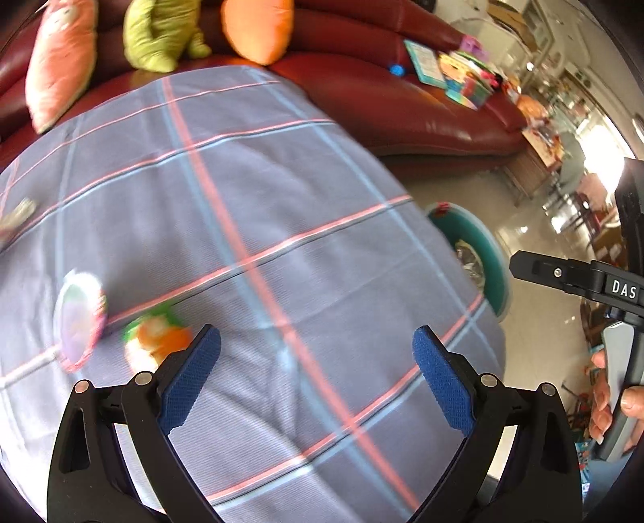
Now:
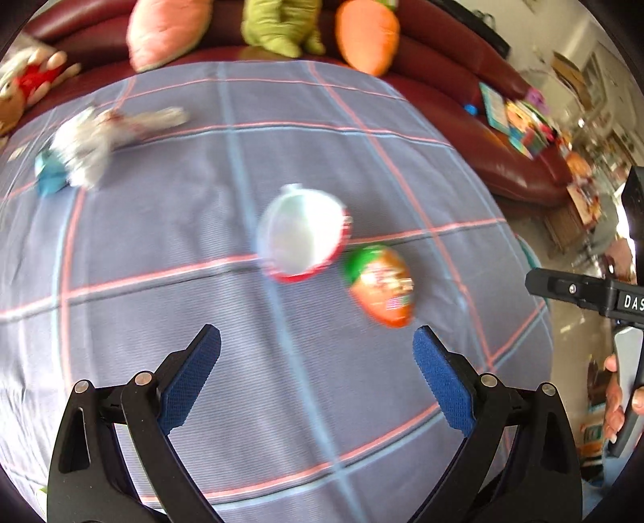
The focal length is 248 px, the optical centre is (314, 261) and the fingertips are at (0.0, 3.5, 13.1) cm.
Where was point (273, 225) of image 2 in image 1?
[69, 313]
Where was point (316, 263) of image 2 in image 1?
[86, 351]
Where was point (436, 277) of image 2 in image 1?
[241, 330]
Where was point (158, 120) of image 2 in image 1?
[16, 217]
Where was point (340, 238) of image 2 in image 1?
[97, 323]
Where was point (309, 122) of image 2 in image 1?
[127, 166]
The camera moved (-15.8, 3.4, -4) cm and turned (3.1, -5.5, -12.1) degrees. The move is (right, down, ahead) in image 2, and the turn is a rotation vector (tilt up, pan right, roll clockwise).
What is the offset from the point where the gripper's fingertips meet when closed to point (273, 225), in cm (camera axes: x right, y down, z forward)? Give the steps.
In image 1: (69, 313)
Lens distortion: too large to triangulate
Depth ≈ 16.4 cm
Right of the camera = (x - centre x) · depth / focal length = (273 - 314) · 16.4 / 248 = -2.7 cm
Down from the camera = (y - centre y) · depth / focal length = (225 - 261) · 16.4 / 248 = -2.4 cm
From the fingertips = (right, down, depth) - fingertips = (-2.7, -2.4, 16.4) - (0.0, 3.5, 13.1) = (-2.7, -5.9, 3.3) cm
Between the fingers? no
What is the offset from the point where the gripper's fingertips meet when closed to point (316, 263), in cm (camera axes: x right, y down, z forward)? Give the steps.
In image 1: (86, 351)
Lens distortion: too large to triangulate
Depth ≈ 15.7 cm
Right of the camera = (x - centre x) · depth / focal length = (316 - 314) · 15.7 / 248 = 0.1 cm
Down from the camera = (y - centre y) · depth / focal length = (263 - 261) · 15.7 / 248 = 0.1 cm
From the fingertips = (right, down, depth) - fingertips = (0.1, 0.1, 15.7) - (0.0, 3.5, 13.1) = (0.1, -3.4, 2.6) cm
Between the fingers? no
